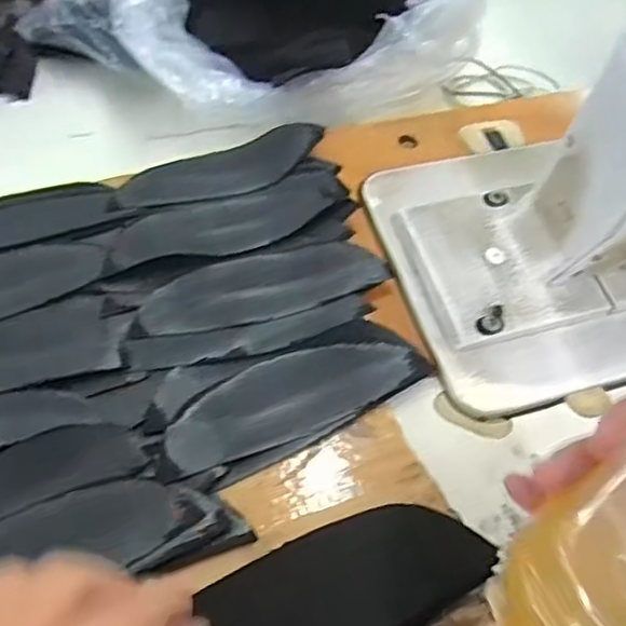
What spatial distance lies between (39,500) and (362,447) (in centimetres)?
15.2

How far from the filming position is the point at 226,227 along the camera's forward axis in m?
0.415

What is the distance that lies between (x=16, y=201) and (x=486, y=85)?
380mm

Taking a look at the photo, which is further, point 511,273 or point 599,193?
point 511,273

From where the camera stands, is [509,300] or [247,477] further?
[509,300]

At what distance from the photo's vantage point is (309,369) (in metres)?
0.359

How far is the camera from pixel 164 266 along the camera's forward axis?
0.399 metres

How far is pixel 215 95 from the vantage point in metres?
0.459

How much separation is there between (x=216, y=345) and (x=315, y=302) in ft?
0.203

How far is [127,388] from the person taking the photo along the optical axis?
13.68 inches

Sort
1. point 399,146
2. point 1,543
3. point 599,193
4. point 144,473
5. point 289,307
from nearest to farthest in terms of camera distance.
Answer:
point 1,543
point 144,473
point 599,193
point 289,307
point 399,146

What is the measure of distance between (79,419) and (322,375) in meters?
0.124

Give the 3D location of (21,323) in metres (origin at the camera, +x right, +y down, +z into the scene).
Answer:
(-0.160, 0.006, 0.367)

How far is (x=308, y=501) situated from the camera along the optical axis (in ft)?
1.042

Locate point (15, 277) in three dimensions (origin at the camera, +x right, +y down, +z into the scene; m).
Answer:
(-0.171, -0.020, 0.387)

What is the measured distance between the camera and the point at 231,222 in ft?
1.366

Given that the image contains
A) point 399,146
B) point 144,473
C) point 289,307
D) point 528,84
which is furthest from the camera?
point 528,84

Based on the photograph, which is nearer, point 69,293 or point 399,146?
point 69,293

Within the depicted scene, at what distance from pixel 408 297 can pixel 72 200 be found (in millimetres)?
226

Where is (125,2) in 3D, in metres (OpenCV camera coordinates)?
(-0.123, -0.204, 0.442)

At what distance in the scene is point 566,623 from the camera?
0.178 metres

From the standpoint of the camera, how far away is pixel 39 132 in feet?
1.623
